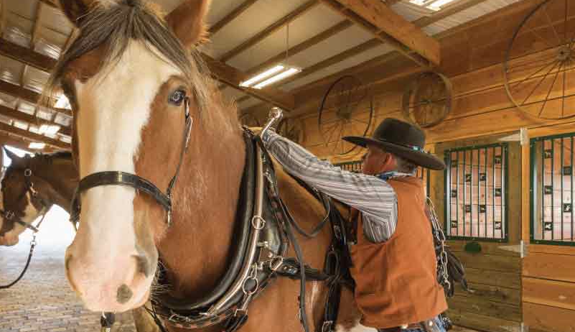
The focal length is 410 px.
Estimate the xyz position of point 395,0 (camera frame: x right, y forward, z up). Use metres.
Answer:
(1.25, 4.70, 1.91)

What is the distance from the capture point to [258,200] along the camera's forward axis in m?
1.25

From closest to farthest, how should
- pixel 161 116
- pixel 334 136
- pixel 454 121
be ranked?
pixel 161 116 < pixel 454 121 < pixel 334 136

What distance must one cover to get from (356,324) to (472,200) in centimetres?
363

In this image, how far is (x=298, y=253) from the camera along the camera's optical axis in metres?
1.30

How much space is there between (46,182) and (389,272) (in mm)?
3368

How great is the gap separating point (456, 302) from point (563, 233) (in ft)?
4.66

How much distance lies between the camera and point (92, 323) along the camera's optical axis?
4.48m

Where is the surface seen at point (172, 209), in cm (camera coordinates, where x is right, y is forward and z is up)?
(-30, 107, -11)

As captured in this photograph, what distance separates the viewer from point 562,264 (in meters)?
3.95

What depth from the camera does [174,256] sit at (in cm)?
114

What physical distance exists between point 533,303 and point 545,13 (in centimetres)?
296

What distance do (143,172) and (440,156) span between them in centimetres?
471

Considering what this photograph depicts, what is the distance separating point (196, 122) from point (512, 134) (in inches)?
165

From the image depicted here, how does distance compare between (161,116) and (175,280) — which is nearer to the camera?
(161,116)

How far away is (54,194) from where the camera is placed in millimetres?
3661

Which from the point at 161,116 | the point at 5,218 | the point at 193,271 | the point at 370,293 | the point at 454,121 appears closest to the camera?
the point at 161,116

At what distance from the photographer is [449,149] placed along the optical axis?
499 cm

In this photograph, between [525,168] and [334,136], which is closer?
[525,168]

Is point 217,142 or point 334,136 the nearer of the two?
point 217,142

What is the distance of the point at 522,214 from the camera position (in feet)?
14.1

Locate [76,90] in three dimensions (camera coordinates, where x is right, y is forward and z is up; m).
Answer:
(-0.50, 0.96, 0.18)

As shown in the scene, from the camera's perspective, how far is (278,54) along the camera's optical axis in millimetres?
6931
